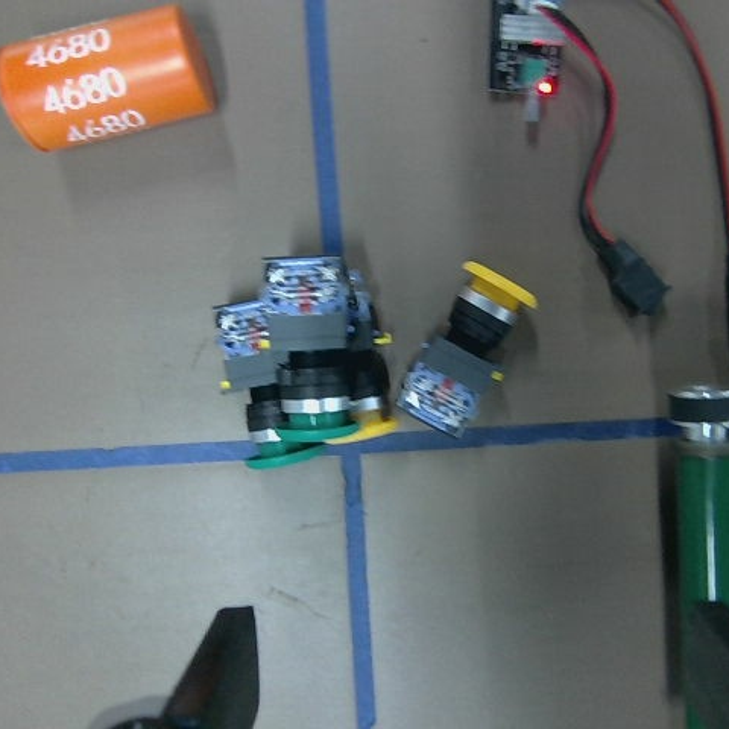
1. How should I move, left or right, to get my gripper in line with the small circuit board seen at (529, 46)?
right
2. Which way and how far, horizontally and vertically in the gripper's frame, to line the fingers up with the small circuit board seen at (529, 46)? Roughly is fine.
right: 0.04 metres and up: 0.19 metres
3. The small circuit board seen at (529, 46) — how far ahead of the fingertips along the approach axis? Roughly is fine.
0.20 metres
